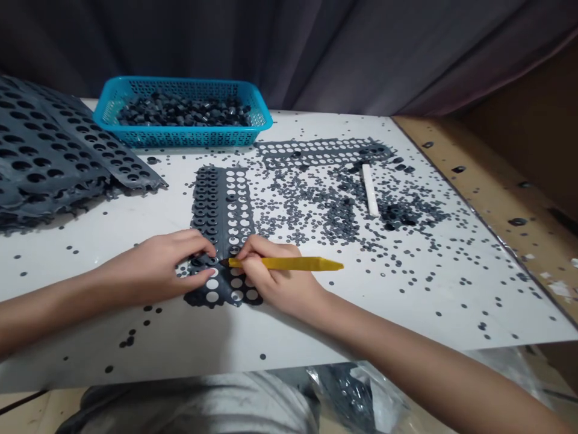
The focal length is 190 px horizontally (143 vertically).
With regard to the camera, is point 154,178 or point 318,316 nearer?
point 318,316

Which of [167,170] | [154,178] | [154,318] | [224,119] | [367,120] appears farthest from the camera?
[367,120]

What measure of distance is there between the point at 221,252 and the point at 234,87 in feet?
1.450

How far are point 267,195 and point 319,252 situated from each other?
0.449ft

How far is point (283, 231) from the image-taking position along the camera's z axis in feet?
0.933

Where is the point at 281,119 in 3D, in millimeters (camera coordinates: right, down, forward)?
(-18, -295, 434)

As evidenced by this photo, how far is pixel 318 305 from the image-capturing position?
7.26 inches

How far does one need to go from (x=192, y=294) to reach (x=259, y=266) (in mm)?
103

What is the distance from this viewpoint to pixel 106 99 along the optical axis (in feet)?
0.752

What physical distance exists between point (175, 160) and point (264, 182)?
16.5 centimetres

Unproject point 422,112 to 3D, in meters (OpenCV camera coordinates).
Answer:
(0.317, -0.347, 0.570)

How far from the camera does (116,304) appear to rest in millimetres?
125

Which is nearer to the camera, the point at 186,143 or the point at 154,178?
the point at 154,178

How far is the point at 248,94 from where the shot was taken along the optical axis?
0.367m

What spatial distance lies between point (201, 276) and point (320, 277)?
0.512 feet

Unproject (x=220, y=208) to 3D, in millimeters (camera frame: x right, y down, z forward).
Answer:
(-101, -17, 267)

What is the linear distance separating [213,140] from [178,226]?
0.213 meters

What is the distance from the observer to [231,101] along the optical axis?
14.79 inches

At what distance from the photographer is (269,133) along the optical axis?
15.51 inches

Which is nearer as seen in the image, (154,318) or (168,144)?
(154,318)

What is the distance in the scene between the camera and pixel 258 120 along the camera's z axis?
0.342m

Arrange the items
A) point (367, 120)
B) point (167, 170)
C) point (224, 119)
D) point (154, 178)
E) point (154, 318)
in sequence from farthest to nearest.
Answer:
1. point (367, 120)
2. point (224, 119)
3. point (167, 170)
4. point (154, 178)
5. point (154, 318)

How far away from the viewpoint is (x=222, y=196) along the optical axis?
0.277 meters
